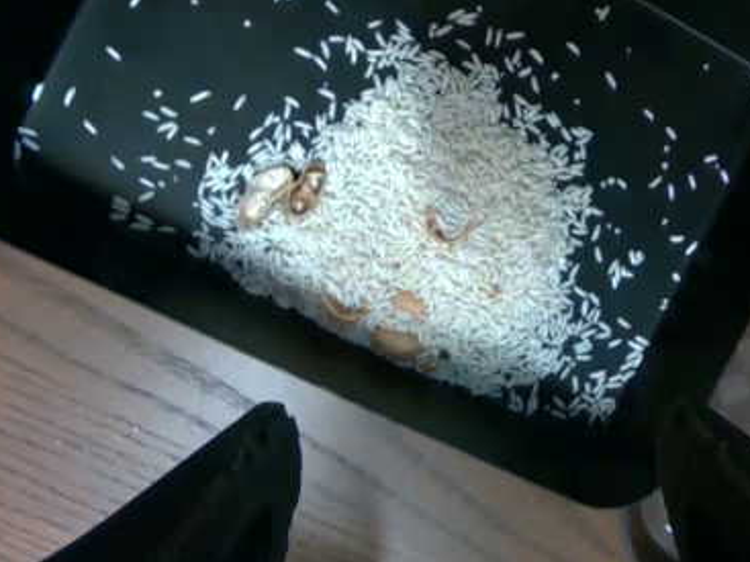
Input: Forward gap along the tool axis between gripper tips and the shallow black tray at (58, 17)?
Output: 0.164 metres
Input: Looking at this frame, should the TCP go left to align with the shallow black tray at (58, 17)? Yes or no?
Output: yes
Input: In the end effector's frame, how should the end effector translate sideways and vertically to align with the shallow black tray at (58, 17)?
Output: 0.145 metres left; 0.029 metres up
